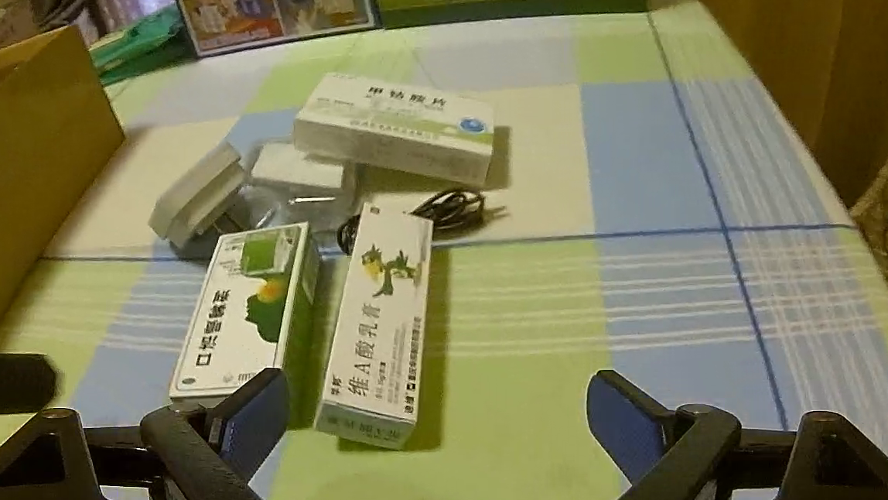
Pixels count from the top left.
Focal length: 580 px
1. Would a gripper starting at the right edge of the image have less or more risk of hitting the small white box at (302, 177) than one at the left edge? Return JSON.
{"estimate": "less"}
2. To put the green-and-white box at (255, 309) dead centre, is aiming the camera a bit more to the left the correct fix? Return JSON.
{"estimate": "yes"}
